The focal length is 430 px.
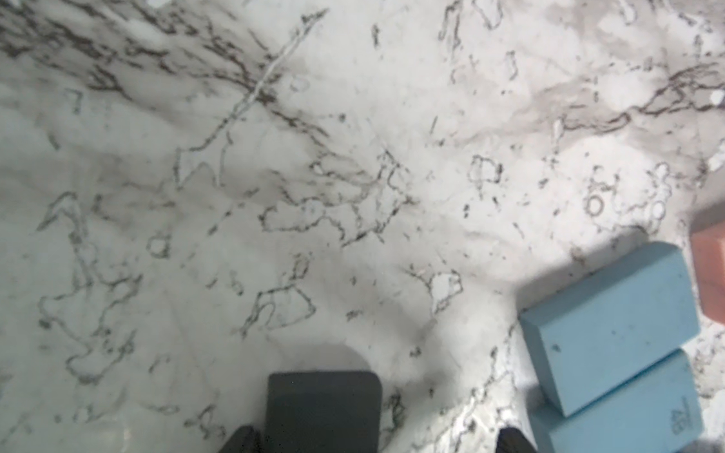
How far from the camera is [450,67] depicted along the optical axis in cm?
9.1

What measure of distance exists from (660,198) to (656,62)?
32 millimetres

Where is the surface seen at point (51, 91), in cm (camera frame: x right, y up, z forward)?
(-5.5, 2.2, 7.6)

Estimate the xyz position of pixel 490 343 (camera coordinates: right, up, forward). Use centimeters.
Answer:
(3.0, -2.6, 10.4)

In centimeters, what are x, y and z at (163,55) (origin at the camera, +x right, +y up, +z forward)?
(-3.7, 3.0, 7.9)

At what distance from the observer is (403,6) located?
87mm

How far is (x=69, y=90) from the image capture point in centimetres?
7.7

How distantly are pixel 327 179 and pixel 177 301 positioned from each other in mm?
37

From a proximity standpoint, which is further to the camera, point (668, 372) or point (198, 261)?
point (668, 372)

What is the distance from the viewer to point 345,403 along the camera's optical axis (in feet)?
0.288

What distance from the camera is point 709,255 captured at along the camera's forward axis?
0.111 meters

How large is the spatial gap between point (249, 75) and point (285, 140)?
1.3 cm

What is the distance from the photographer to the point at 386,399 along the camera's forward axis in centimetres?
9.9

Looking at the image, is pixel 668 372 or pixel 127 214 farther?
pixel 668 372

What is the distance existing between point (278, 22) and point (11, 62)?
46 mm

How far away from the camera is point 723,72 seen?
10.7 cm

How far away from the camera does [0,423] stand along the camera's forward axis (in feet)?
0.273

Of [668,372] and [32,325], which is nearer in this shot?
[32,325]

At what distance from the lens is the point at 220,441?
9.2cm

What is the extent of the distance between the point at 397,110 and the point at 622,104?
5.7cm
